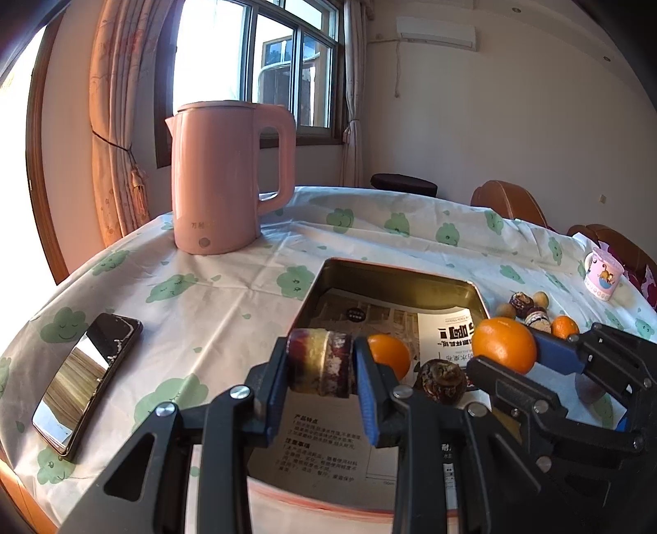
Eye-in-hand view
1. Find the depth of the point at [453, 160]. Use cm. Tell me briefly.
In this image, the depth of the point at [453, 160] is roughly 199.4 cm.
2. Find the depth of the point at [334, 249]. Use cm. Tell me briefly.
In this image, the depth of the point at [334, 249] is roughly 35.0 cm.
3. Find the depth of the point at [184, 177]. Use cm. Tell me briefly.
In this image, the depth of the point at [184, 177] is roughly 27.7 cm.
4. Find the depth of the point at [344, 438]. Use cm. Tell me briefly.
In this image, the depth of the point at [344, 438] is roughly 13.3 cm.
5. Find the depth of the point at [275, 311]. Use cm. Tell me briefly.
In this image, the depth of the point at [275, 311] is roughly 23.4 cm.
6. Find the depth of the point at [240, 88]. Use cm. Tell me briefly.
In this image, the depth of the point at [240, 88] is roughly 106.0 cm.
